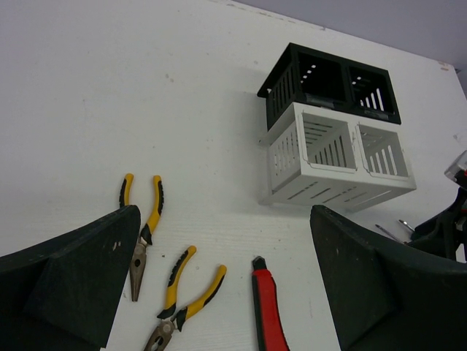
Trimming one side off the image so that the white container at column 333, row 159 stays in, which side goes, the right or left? Left.
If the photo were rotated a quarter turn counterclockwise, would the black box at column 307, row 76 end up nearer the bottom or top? Top.
